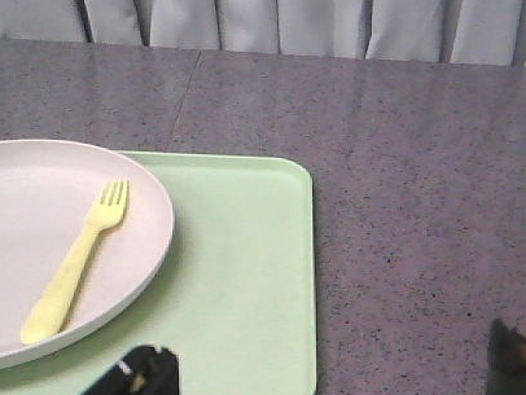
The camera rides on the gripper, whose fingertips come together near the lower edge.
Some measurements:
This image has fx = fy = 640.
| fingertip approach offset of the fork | 24 cm |
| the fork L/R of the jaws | left |
